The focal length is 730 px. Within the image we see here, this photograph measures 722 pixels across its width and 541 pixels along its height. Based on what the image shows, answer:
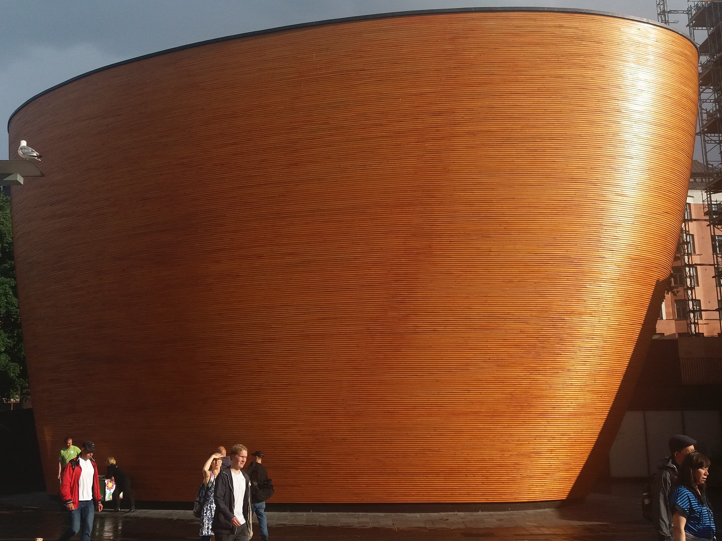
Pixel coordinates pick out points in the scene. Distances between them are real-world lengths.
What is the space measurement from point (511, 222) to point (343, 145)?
377 cm

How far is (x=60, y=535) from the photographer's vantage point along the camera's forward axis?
10517 millimetres

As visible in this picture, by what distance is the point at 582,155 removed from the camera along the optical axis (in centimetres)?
1509

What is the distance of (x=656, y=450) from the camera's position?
24740mm

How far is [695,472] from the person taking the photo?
481cm

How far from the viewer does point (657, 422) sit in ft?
81.5

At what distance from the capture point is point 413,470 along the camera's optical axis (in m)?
14.2

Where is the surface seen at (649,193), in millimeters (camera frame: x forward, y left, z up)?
(15736, -6209, 1652)

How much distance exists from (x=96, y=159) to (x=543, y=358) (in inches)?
434

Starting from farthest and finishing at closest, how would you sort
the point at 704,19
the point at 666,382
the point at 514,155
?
the point at 704,19, the point at 666,382, the point at 514,155

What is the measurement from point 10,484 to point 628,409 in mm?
22653

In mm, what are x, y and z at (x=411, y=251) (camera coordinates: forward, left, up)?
(14607, -1006, 372)

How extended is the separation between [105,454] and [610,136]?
42.9 ft

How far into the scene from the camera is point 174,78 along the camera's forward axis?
1645cm

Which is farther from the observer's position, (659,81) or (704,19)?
(704,19)

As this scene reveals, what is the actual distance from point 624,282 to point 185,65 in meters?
10.7

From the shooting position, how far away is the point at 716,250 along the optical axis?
1462 inches

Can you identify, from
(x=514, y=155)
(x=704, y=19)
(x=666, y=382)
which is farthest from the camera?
(x=704, y=19)

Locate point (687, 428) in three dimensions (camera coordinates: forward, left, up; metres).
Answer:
(24.90, -11.14, -5.40)

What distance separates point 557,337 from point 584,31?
649 cm

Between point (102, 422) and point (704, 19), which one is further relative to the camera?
point (704, 19)

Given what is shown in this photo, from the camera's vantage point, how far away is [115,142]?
16.8m
